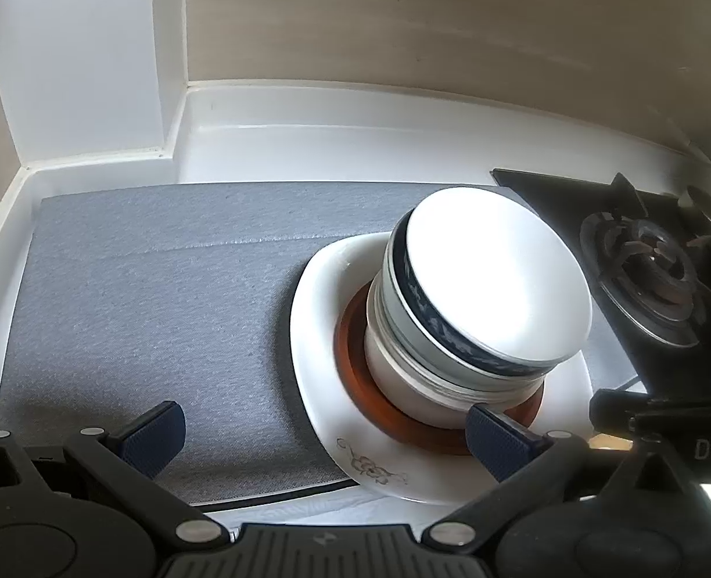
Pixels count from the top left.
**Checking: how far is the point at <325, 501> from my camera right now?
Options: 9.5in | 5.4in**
9.5in

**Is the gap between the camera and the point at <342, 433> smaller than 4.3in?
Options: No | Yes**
No

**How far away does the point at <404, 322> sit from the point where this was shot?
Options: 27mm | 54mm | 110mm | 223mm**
223mm

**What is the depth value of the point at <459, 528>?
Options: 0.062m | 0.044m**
0.062m

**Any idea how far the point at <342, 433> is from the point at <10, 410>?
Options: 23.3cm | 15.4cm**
23.3cm

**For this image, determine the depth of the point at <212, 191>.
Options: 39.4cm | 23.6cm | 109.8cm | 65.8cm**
39.4cm

